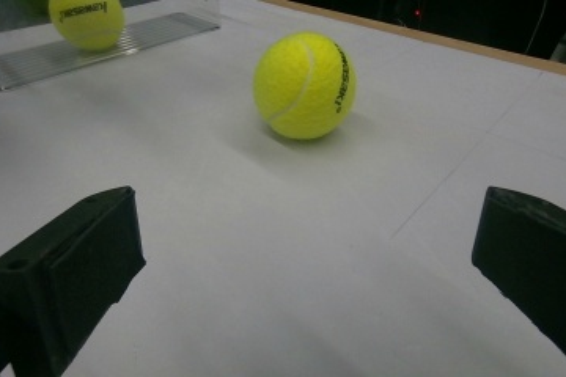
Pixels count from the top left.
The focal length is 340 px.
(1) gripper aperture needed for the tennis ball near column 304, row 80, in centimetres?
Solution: 6.1 centimetres
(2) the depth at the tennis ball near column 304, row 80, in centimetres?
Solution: 19.1 centimetres
